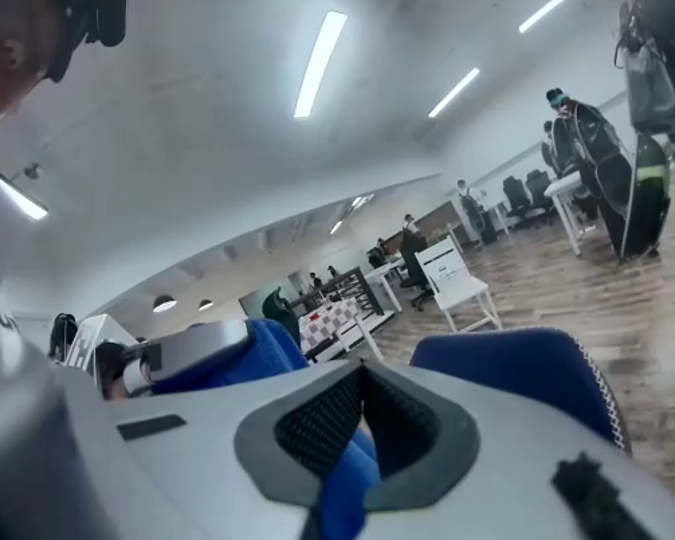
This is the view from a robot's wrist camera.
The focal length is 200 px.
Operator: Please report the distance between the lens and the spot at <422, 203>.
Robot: 5.40 m
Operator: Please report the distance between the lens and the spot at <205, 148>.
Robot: 2.60 m
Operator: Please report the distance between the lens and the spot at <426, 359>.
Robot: 0.35 m
